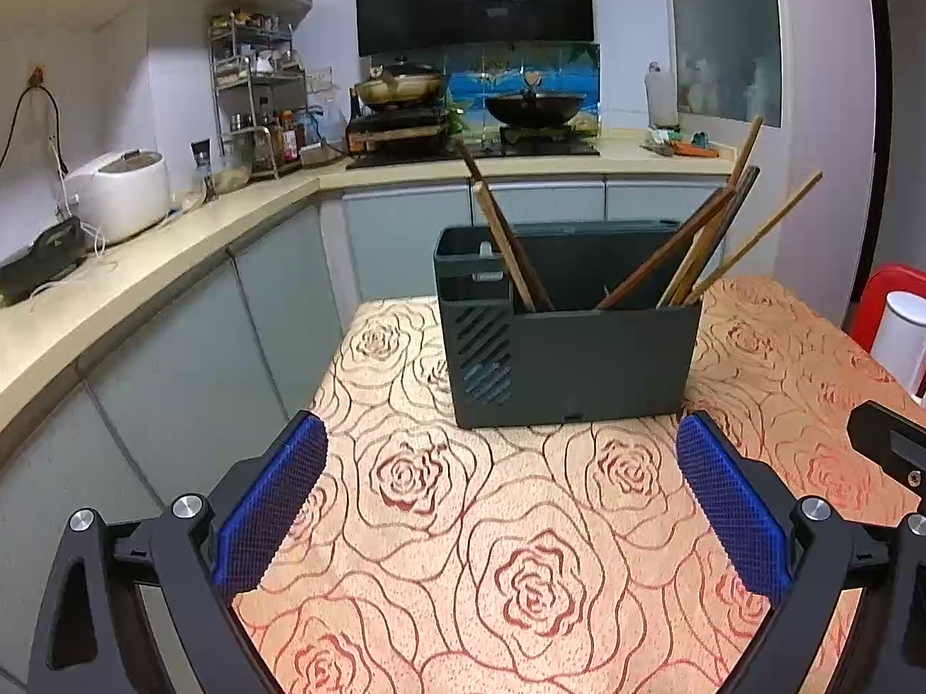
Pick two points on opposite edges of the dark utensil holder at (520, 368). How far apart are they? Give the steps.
Actual size ≈ 16.9 cm
Edges: (565, 223), (573, 420)
Apparent size = sqrt((573 - 565)^2 + (420 - 223)^2) = 197 px
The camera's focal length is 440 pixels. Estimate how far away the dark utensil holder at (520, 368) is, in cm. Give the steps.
Depth = focal length * actual size / apparent size = 440 * 16.9 / 197 = 37.7 cm
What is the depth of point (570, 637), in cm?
19.5
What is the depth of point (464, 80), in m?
1.51
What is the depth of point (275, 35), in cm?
122.6
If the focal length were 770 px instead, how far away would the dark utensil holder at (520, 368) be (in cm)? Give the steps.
Depth = focal length * actual size / apparent size = 770 * 16.9 / 197 = 66.1 cm
